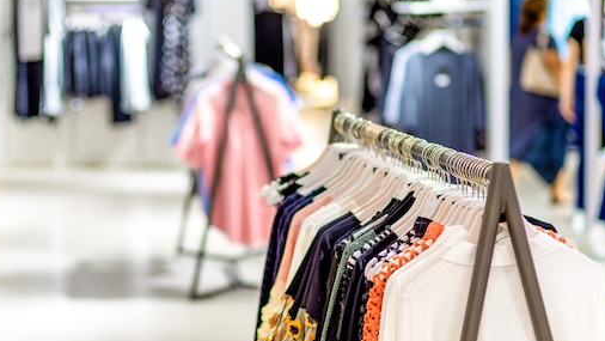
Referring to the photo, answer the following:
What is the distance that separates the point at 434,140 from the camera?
27.2 ft

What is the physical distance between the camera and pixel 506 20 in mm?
8102

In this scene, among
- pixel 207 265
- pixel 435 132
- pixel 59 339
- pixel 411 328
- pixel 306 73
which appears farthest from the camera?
pixel 306 73

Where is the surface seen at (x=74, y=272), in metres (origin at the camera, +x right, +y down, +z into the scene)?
(-1.26, 0.56, 6.70)

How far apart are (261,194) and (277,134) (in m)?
2.36

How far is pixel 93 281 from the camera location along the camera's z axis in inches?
253

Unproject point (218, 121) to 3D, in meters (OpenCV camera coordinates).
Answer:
(-0.41, -0.24, 5.89)

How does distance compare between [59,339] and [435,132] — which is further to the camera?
[435,132]

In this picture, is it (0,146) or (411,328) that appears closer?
(411,328)

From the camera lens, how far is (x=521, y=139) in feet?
29.1

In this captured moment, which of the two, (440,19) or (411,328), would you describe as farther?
(440,19)

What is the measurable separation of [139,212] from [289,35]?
22.2 ft

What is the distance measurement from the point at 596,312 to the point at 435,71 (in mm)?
5969

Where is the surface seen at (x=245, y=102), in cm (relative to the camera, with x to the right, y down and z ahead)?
(-28, -33, 592)

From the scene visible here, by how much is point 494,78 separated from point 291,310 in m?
5.48

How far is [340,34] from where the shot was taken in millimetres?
20799

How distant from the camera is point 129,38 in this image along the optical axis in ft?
36.5

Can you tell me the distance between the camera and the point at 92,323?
552 centimetres

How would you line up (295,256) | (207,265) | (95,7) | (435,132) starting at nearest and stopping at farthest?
(295,256)
(207,265)
(435,132)
(95,7)

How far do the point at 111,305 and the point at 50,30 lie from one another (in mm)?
5713

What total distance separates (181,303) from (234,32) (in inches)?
199

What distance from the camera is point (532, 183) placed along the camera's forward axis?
10.1 m

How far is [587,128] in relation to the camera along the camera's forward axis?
22.9 feet
